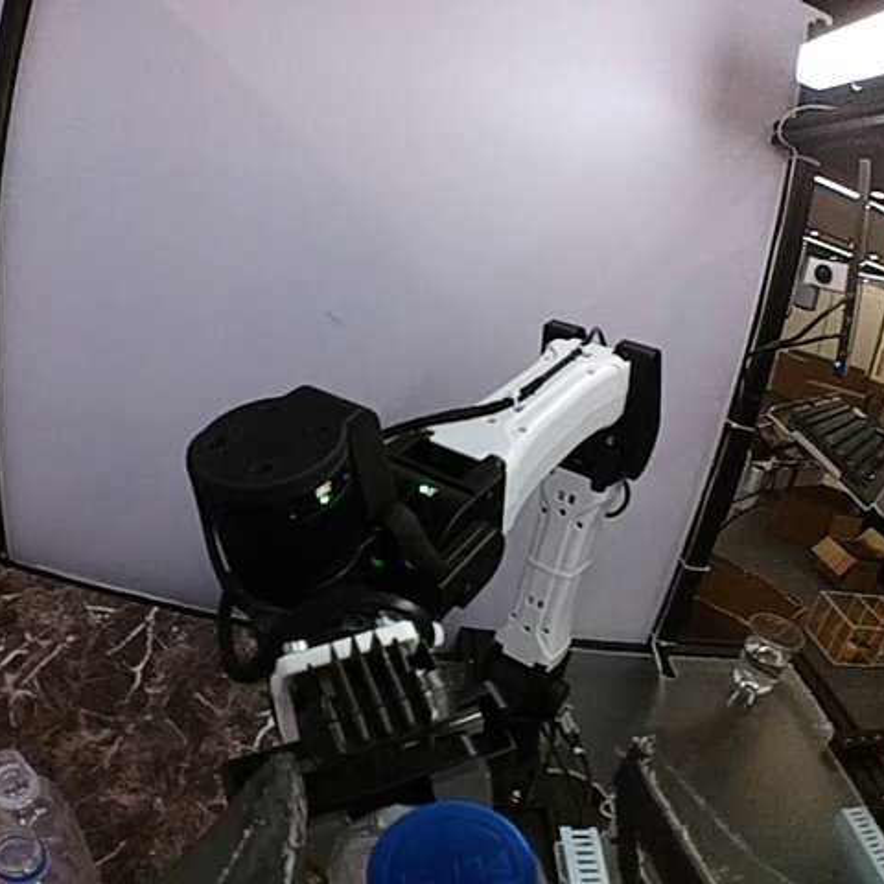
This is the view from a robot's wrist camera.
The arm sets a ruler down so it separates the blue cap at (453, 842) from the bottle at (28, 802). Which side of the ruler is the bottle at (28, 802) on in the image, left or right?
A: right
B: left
B
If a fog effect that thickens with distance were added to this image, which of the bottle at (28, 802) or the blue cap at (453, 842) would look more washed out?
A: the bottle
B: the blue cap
A
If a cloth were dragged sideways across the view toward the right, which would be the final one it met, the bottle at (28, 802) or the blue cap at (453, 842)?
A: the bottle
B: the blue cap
B
